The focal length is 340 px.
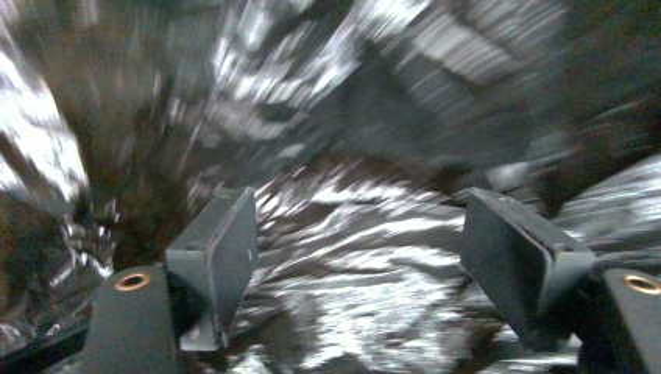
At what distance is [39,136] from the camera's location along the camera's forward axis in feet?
0.93

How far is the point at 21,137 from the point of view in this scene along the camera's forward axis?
0.934 ft
